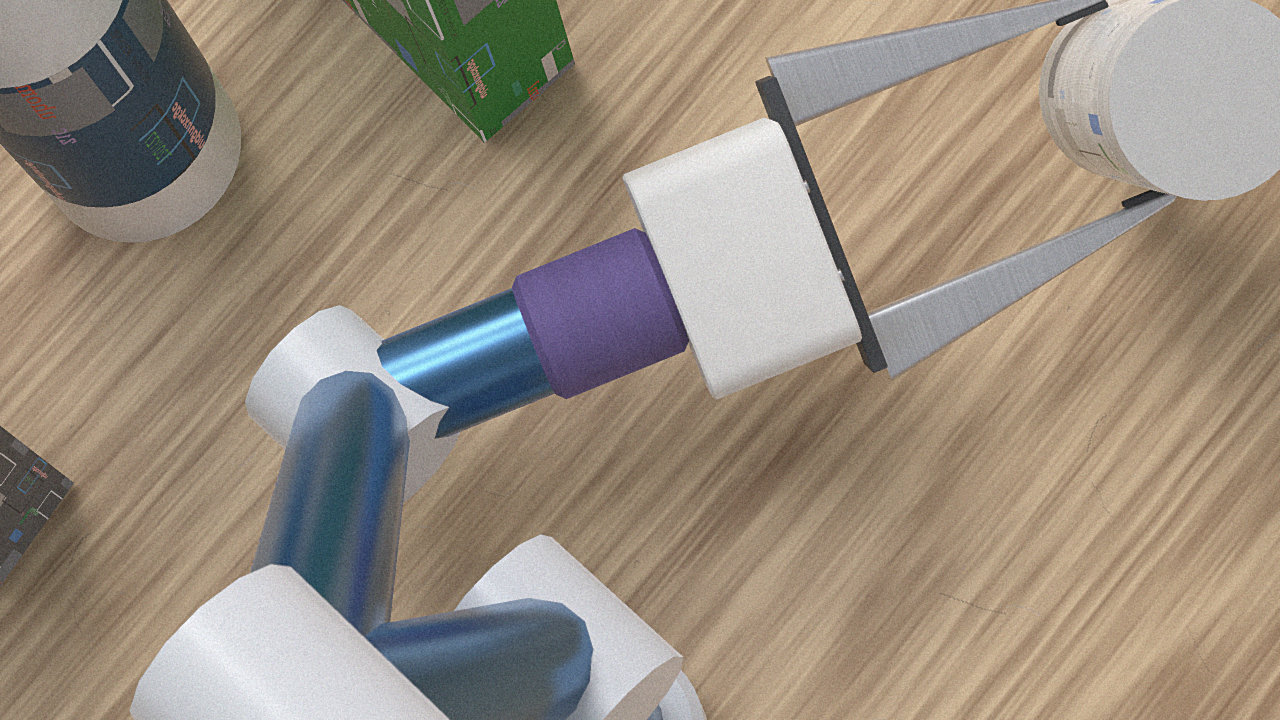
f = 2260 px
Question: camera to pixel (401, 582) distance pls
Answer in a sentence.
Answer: The z-distance from the camera to pixel (401, 582) is 35.8 in.

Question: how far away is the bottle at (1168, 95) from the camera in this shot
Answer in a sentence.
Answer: The z-distance from the camera to the bottle at (1168, 95) is 29.4 in.

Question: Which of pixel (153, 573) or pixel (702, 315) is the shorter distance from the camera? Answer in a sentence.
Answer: In the depth comparison of pixel (153, 573) and pixel (702, 315), the closer one is pixel (702, 315).

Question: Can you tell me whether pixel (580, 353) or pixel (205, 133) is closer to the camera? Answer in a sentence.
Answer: Of pixel (580, 353) and pixel (205, 133), the one in front from the camera's view is pixel (580, 353).

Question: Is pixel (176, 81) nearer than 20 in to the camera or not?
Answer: no

